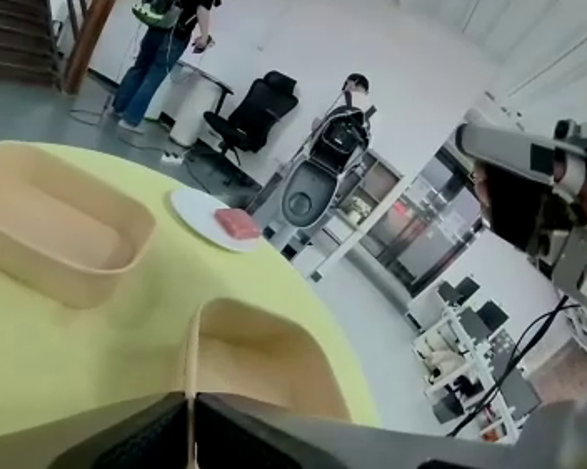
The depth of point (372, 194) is 222 centimeters.
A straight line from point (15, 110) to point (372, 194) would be 267 centimeters long.
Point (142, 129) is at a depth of 203 centimeters.
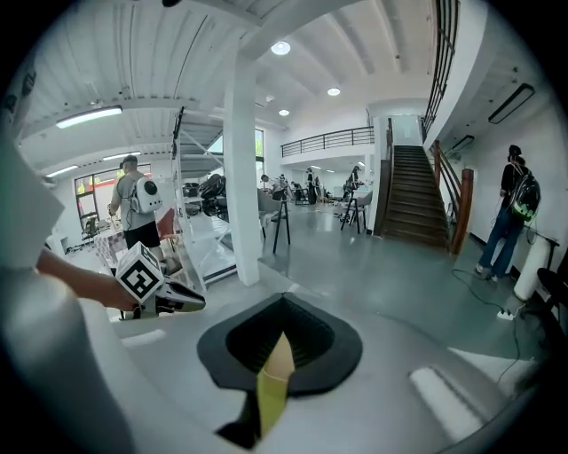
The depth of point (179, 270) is 104 centimeters.
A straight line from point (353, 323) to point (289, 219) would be 285 centimeters long.
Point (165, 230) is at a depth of 201 centimeters.
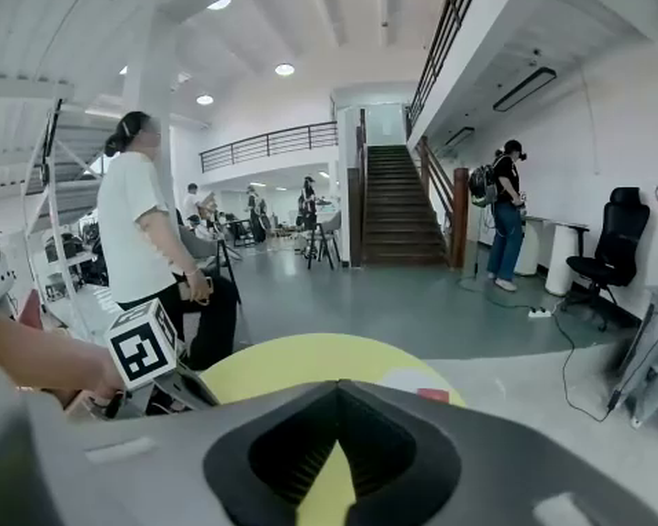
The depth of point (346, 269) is 273 centimeters.
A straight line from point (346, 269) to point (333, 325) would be 138 centimeters long.
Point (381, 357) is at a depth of 48 centimeters.
